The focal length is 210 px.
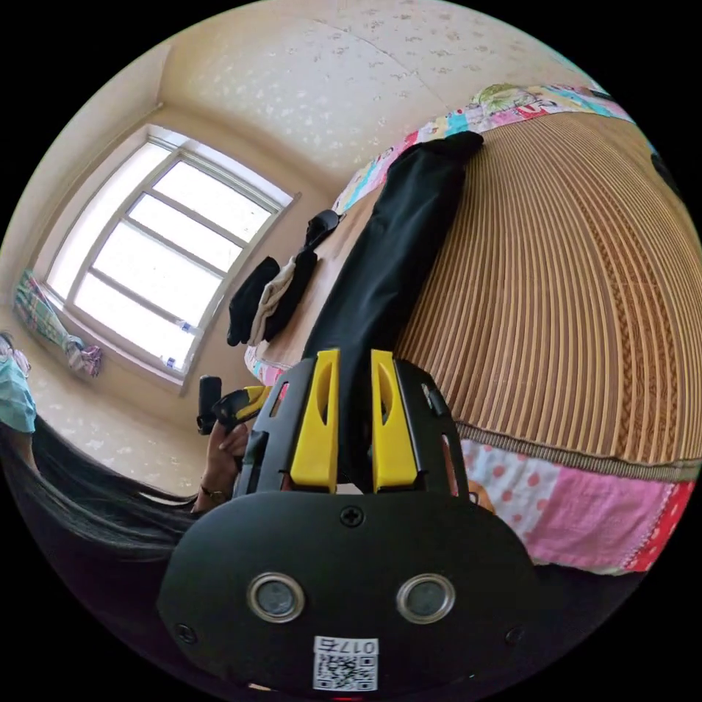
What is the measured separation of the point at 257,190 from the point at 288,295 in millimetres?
1504

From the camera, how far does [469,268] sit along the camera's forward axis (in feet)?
0.67

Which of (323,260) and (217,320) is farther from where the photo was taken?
(217,320)

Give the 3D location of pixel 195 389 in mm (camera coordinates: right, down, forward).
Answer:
(-1084, 260, 1185)

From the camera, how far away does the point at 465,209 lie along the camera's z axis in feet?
0.82

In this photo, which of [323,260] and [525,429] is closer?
[525,429]

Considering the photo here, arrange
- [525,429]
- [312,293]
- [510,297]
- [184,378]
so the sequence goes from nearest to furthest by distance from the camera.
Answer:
[525,429] → [510,297] → [312,293] → [184,378]

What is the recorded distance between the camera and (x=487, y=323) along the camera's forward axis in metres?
0.16

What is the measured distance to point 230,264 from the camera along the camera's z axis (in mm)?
1353

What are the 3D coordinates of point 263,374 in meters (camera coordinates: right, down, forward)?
(-0.254, 0.067, 0.567)

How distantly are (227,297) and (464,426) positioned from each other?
5.015 feet

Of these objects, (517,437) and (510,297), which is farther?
(510,297)

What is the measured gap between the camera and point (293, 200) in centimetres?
135.6

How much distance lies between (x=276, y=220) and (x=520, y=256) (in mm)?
1628

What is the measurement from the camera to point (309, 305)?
552mm

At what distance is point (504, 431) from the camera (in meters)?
0.11

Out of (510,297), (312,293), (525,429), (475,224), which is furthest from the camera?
(312,293)

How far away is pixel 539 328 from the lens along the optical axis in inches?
4.84

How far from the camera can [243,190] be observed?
1.31 metres

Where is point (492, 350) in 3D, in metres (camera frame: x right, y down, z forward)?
(0.117, -0.002, 0.148)

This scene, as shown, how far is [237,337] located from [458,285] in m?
0.65

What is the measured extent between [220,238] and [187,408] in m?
1.28

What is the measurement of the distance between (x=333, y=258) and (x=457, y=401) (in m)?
0.56
